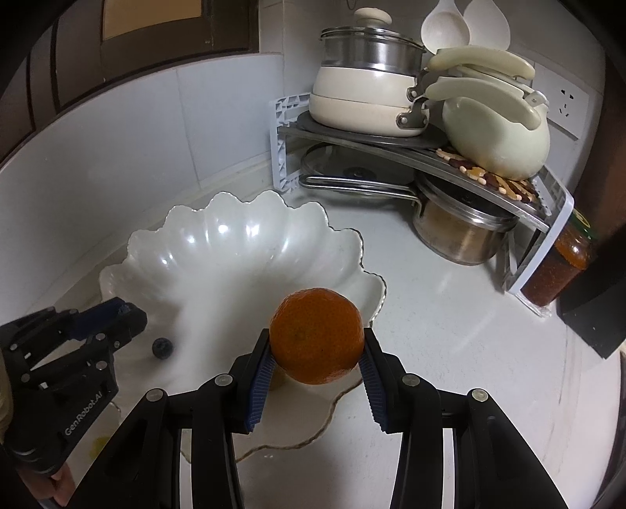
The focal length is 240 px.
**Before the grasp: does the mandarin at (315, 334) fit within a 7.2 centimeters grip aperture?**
Yes.

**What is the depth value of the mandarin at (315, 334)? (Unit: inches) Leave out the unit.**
3.6

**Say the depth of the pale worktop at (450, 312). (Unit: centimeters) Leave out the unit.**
24.6

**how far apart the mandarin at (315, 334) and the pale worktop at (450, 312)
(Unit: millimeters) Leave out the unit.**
219

